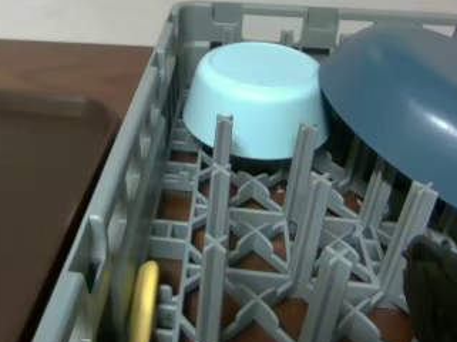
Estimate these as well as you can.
my fingertips and the white bowl at (255, 86), less than 500 mm apart? (yes/no)
=> Yes.
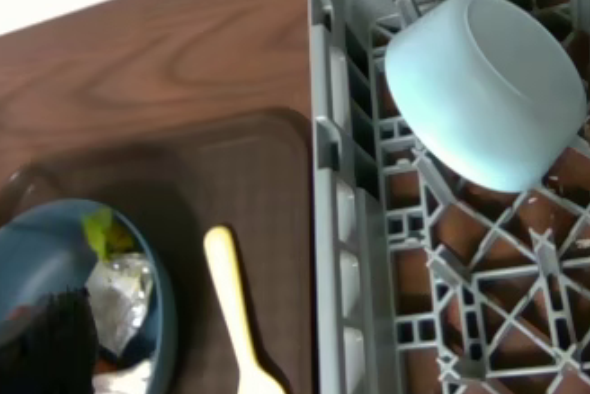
my fingertips and the light-blue cup at (486, 87), less than 500 mm apart? (yes/no)
=> Yes.
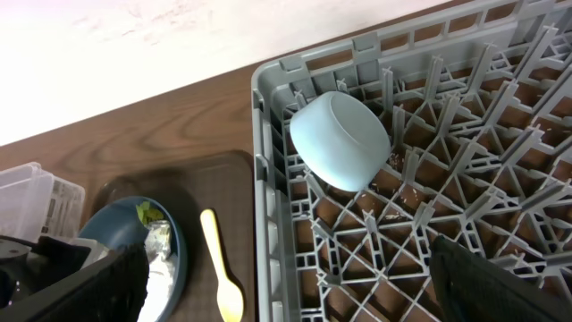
my fingertips and the yellow spoon, less than 700 mm apart? (yes/no)
=> Yes.
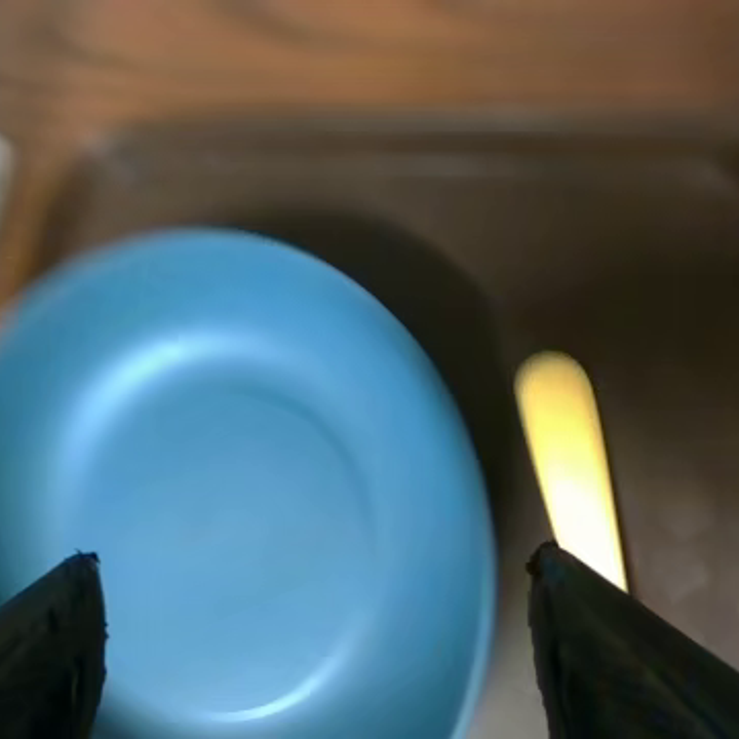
my fingertips and the black tray at (645, 247), less than 400 mm apart? (yes/no)
=> Yes.
